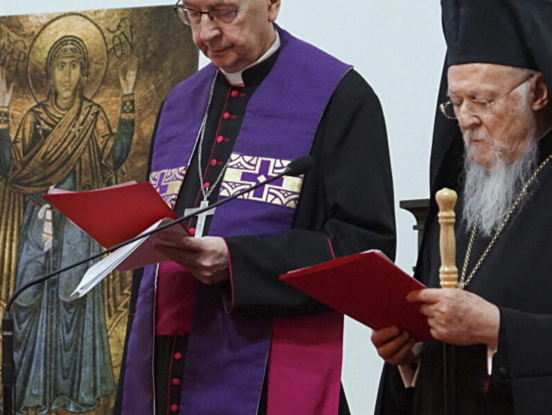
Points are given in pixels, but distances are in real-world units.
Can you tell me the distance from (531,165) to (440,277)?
0.43m

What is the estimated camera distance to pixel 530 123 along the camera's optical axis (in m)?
3.07

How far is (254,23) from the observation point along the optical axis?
3.49 metres

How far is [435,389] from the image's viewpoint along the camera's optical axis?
3.05 m

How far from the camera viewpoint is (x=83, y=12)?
19.4ft

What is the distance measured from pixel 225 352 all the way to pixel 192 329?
0.41ft

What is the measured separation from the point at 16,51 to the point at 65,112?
42 cm

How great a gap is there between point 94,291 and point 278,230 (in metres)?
2.53

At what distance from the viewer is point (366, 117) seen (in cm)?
348

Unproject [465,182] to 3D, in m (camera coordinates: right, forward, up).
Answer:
(0.55, 3.29, 0.07)

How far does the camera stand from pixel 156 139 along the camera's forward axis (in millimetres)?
3807

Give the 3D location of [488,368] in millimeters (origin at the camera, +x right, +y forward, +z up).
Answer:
(536, 2862, -405)

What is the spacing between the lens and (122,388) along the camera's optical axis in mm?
3516

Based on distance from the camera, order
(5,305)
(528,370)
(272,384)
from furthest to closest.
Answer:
(5,305)
(272,384)
(528,370)

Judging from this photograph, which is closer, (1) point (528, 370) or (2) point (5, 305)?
(1) point (528, 370)

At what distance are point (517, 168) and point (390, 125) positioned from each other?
268cm

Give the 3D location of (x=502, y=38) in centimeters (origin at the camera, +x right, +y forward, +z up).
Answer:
(61, 303, 45)

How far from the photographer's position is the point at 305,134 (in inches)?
137

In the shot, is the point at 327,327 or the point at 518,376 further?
the point at 327,327

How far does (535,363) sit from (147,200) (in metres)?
1.06

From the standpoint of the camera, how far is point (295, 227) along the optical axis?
3426 millimetres

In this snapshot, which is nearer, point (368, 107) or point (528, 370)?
point (528, 370)

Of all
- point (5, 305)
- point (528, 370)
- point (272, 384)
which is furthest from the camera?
point (5, 305)
